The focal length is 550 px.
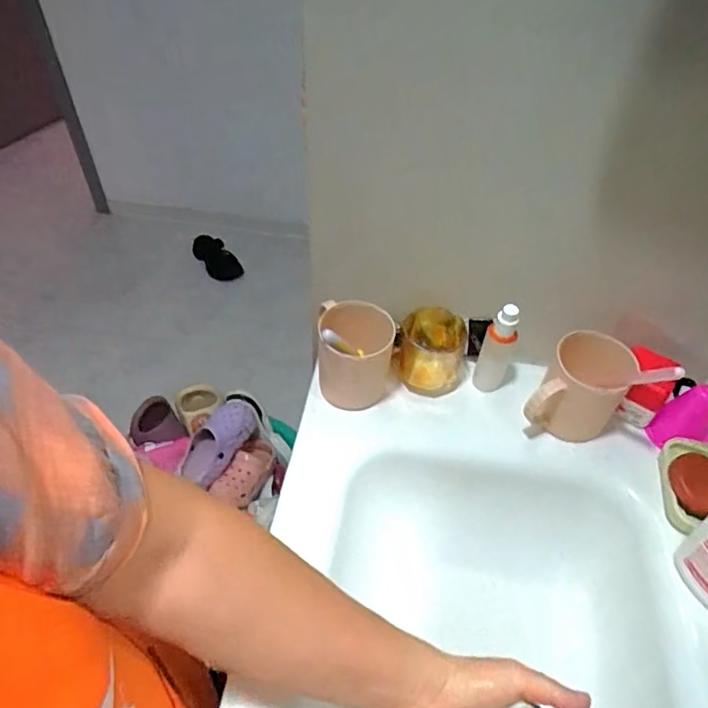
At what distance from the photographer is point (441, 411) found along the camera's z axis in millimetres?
679

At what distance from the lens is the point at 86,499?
0.240 metres

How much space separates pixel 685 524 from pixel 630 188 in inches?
13.99

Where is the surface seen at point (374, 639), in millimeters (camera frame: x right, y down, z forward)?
(13, 187, 363)

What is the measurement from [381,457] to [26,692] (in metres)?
0.482

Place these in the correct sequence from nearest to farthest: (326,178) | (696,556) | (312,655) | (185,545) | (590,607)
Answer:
1. (185,545)
2. (312,655)
3. (696,556)
4. (590,607)
5. (326,178)

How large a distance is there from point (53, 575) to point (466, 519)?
0.514 metres

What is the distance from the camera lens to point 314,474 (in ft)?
2.069

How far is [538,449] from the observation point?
2.160 ft

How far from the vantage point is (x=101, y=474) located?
9.81 inches

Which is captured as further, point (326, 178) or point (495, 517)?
point (326, 178)

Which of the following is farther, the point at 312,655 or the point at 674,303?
the point at 674,303

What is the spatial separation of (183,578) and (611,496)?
52.3cm

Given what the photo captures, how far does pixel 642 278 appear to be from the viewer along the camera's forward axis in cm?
65.7

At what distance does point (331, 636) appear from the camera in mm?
346

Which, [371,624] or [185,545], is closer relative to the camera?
[185,545]

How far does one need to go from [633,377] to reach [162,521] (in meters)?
0.479

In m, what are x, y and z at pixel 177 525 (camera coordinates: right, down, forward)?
(-0.095, 0.093, 0.299)

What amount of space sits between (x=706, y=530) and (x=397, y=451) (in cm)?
31.2

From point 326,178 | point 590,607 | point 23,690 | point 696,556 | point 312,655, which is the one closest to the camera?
point 23,690

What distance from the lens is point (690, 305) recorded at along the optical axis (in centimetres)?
65.8

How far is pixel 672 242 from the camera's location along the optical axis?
0.625 m

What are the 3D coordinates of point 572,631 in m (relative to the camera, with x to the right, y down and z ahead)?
(0.250, 0.319, 0.635)
